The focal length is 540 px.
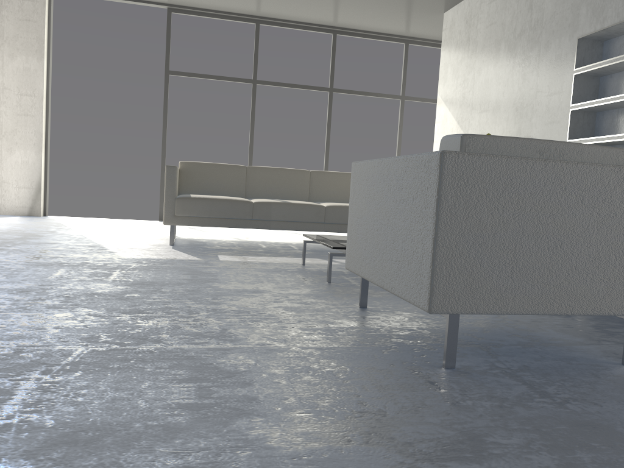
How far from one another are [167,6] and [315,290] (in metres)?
4.94

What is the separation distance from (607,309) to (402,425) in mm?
843

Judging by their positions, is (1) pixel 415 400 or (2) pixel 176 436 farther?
(1) pixel 415 400

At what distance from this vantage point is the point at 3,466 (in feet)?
2.81

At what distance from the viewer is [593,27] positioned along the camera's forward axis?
370cm

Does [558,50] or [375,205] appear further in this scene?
[558,50]

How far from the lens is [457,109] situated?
218 inches

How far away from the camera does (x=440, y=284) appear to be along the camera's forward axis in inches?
56.9

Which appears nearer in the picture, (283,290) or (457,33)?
(283,290)

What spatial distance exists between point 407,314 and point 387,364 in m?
0.68

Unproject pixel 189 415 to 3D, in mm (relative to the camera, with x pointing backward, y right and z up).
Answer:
(-1087, -246, -365)

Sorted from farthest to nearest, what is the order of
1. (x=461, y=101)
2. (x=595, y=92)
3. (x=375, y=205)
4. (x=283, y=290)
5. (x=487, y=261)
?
(x=461, y=101) → (x=595, y=92) → (x=283, y=290) → (x=375, y=205) → (x=487, y=261)

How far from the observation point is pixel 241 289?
96.6 inches

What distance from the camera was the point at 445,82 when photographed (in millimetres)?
5814

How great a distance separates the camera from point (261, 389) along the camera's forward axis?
1251 mm

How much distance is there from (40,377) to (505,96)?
14.5ft

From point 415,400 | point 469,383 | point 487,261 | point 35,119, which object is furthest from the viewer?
point 35,119

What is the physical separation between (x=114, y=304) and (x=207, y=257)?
1472 millimetres

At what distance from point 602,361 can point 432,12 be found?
202 inches

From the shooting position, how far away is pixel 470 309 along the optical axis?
58.0 inches

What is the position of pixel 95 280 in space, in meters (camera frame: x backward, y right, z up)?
(-2.47, -0.99, -0.21)

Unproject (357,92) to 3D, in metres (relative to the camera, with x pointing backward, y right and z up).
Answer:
(-6.83, 0.57, 1.78)

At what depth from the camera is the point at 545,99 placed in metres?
4.17
